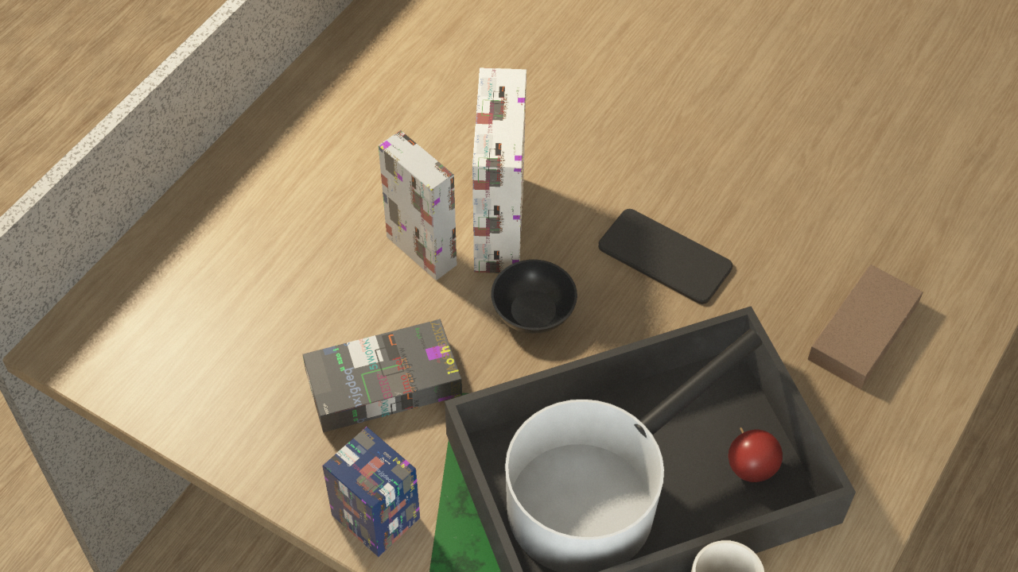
Compute the depth of the box at <418, 204> in camera coordinates.
=> about 1.77m
Could you tell me how far apart the phone at <666, 256> and the spot at pixel <559, 412> really are?
=> about 0.32m
Say whether the phone at <666, 256> is located less than 3m from the camera that shot this.
=> yes
